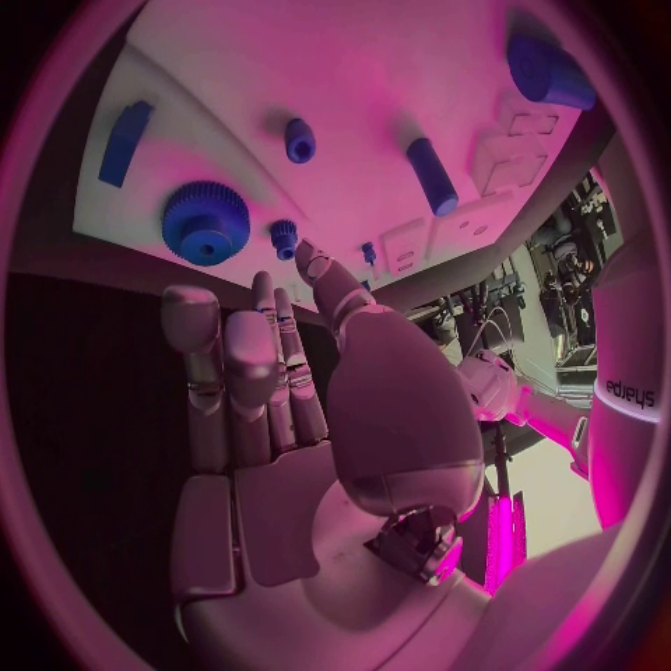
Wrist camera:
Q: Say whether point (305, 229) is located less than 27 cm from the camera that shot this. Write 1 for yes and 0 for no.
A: 1
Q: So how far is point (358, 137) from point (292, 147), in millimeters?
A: 39 mm
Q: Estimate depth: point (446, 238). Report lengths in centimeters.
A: 21.0 cm
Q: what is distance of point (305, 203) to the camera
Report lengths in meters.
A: 0.112 m
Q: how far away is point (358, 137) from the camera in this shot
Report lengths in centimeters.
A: 7.7 cm
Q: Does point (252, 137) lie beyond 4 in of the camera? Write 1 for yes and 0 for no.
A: 0
